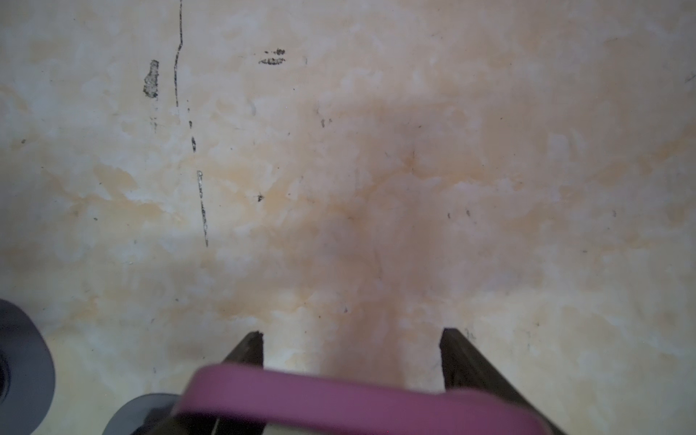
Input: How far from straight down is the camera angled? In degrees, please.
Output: 3°
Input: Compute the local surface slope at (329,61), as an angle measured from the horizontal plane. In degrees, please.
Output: 0°
